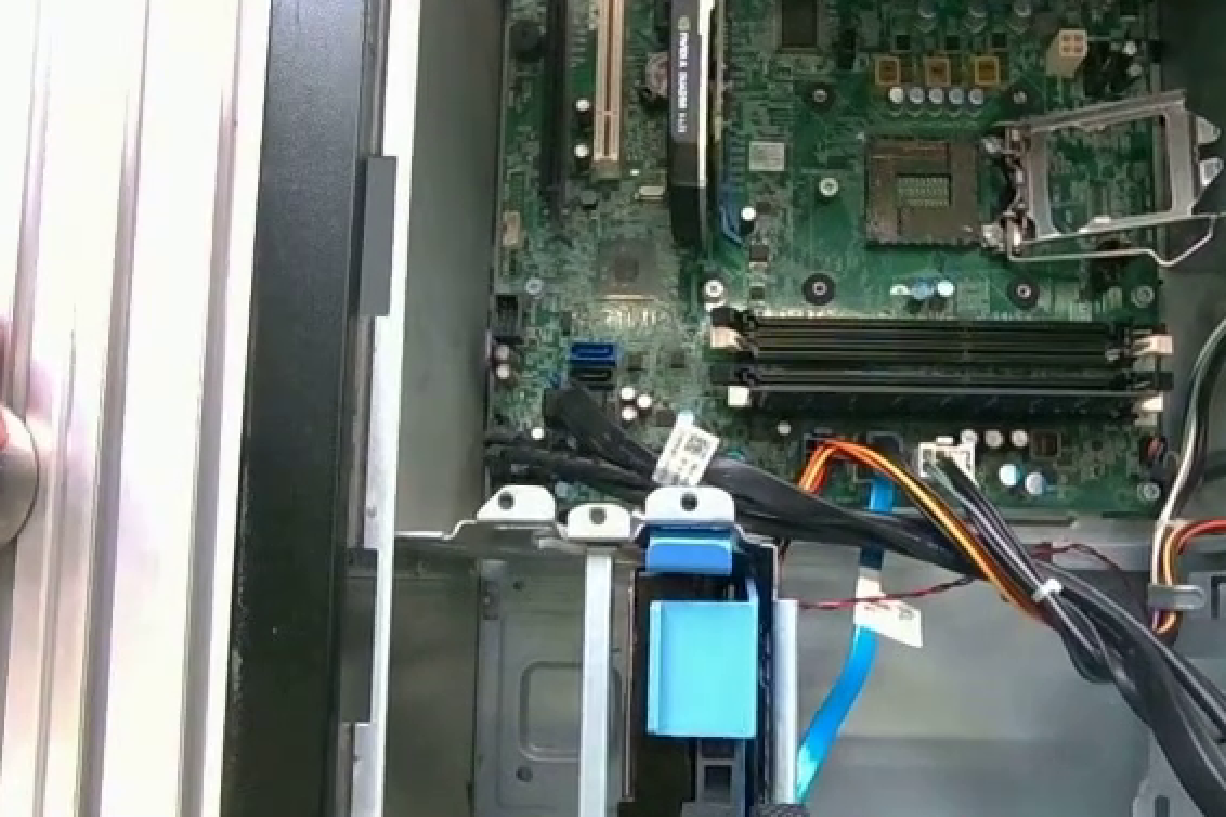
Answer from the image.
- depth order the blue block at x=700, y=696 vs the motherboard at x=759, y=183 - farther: the motherboard
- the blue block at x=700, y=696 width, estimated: 0.021 m
